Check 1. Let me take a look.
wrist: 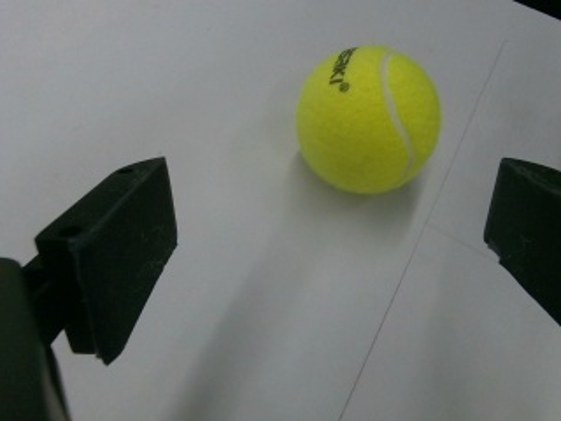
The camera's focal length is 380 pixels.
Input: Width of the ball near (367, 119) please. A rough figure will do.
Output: approximately 60mm
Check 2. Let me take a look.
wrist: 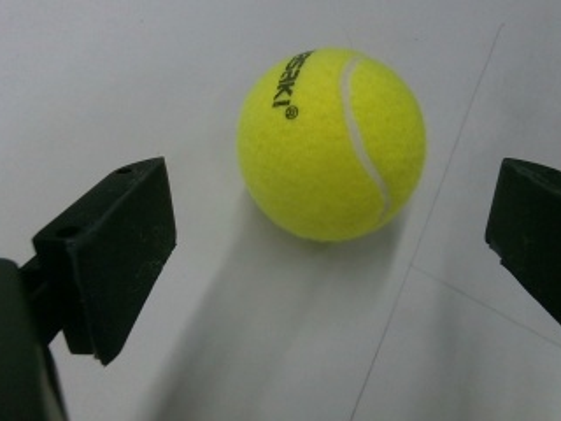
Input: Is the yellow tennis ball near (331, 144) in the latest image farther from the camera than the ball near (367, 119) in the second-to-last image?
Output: no
